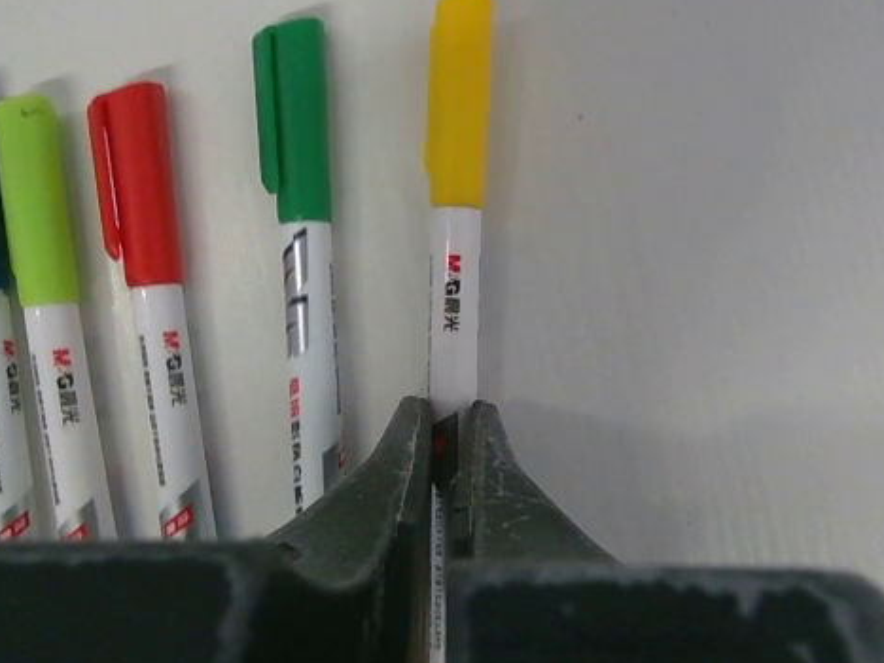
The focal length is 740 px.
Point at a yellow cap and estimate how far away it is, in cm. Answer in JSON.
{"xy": [462, 31], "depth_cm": 14.2}
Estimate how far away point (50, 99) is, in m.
0.154
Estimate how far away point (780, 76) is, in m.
0.152
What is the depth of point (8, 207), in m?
0.147
